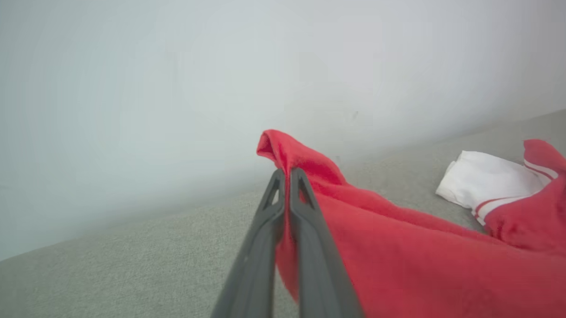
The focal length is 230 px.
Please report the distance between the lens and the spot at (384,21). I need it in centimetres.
34.8 cm
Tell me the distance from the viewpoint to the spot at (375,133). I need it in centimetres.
46.5 cm
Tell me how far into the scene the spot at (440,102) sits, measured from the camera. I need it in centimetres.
46.1 cm
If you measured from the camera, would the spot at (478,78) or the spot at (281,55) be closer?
the spot at (281,55)
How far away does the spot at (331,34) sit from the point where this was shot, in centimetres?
34.1 cm
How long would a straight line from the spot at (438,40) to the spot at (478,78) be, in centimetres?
15.3 cm
